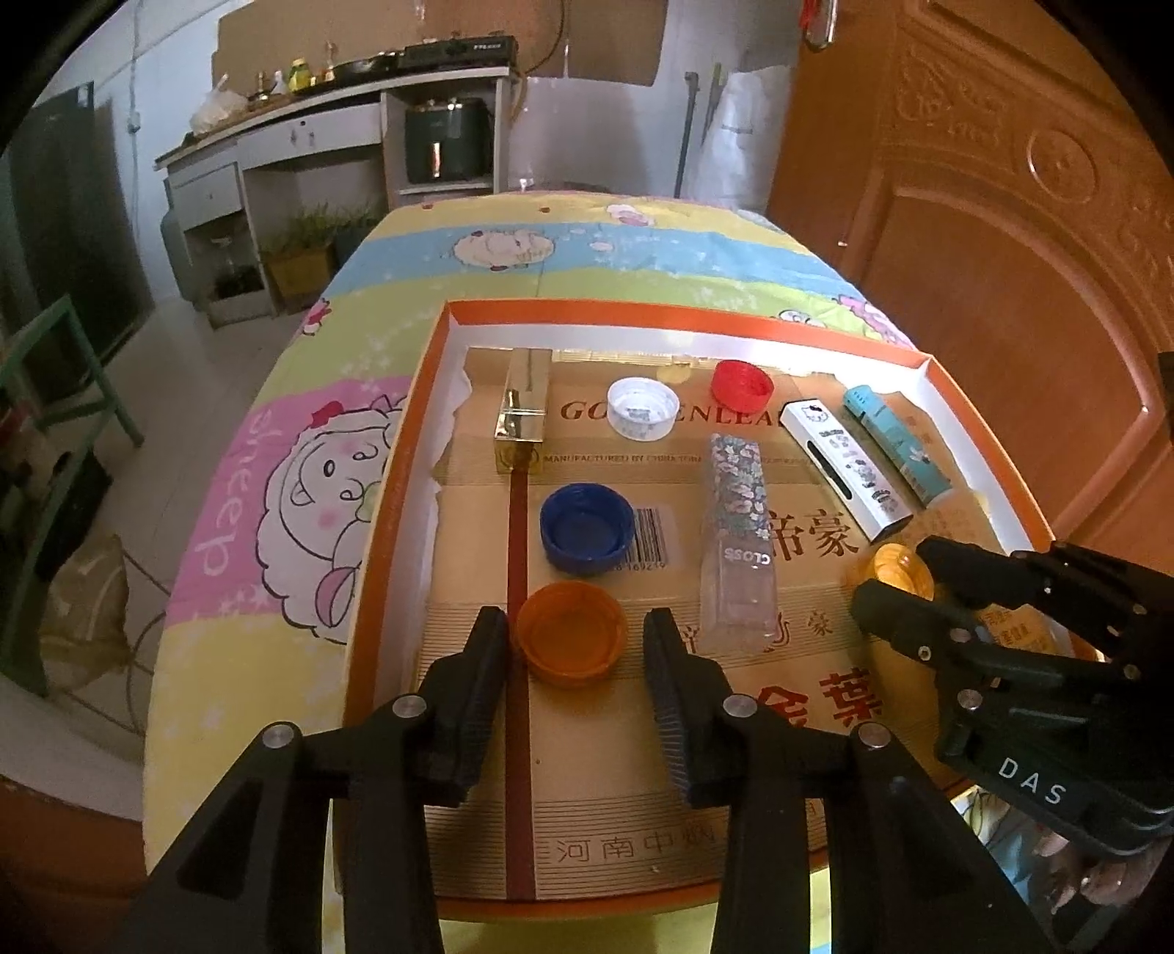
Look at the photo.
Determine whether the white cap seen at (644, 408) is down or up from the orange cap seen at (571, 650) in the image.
up
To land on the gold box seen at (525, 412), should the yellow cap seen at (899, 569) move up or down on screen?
up
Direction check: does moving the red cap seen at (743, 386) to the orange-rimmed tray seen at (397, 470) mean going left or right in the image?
left
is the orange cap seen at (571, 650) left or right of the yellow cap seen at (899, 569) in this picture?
left
